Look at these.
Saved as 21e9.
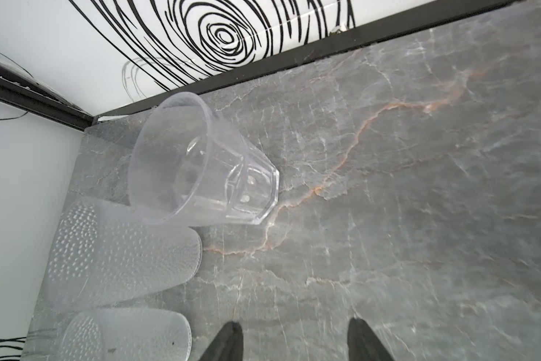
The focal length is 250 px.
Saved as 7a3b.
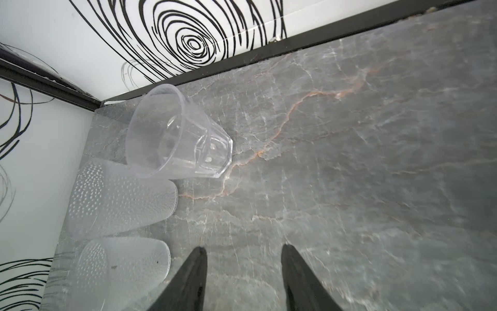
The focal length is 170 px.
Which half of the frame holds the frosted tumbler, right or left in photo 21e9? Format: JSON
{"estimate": "left"}
